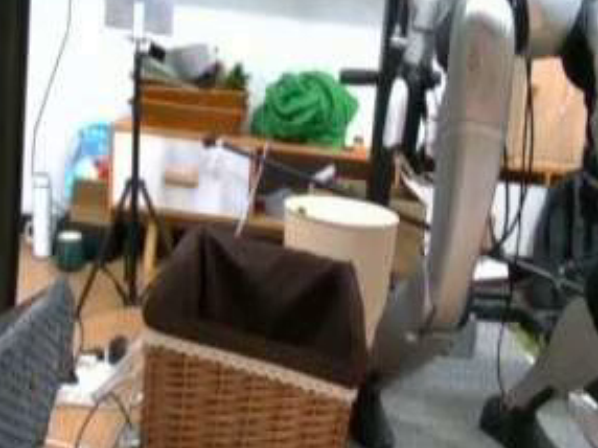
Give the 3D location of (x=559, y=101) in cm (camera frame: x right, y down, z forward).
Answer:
(91.5, -32.1, 240.4)

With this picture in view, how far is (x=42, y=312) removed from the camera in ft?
0.363

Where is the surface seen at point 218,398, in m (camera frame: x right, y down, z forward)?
(-0.112, 0.183, 0.938)

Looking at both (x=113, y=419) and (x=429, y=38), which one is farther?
(x=113, y=419)

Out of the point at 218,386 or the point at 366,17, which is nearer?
the point at 218,386

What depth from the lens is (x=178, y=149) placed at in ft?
7.462

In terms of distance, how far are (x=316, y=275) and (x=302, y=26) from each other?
4.600ft

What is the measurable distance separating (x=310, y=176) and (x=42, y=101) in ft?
3.650

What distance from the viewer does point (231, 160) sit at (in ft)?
7.494

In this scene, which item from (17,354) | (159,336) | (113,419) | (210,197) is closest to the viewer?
(17,354)

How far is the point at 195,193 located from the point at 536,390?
53.76 inches

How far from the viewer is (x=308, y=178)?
2.127m

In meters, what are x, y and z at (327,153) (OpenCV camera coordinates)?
(0.096, -0.176, 2.297)

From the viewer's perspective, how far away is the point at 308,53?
257.7cm

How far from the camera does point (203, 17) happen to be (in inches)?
100.09

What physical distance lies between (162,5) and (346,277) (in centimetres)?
105.7

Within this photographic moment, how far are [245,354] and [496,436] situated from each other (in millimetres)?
611

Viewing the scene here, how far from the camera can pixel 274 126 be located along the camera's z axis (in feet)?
7.626

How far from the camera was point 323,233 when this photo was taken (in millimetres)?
1343

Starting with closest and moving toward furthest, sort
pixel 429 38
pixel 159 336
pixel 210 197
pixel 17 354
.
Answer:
pixel 17 354, pixel 159 336, pixel 429 38, pixel 210 197

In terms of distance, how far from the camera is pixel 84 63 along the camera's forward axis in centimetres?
254.8

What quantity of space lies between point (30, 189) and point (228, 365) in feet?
6.232

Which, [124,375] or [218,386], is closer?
[218,386]
